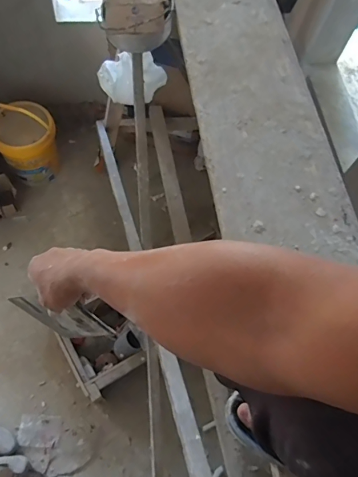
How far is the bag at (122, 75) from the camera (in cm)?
129.6
